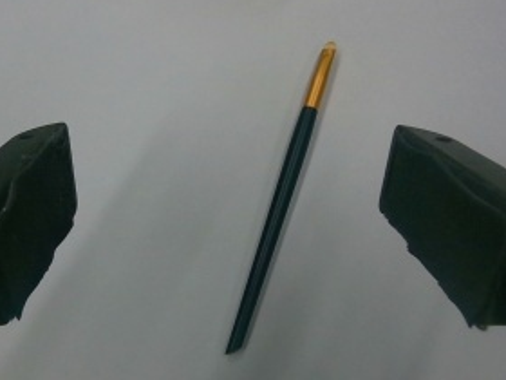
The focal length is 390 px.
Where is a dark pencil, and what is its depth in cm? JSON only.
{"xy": [281, 198], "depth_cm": 16.9}
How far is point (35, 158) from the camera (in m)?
0.082
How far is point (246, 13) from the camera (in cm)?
22.4
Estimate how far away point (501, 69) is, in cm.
17.6
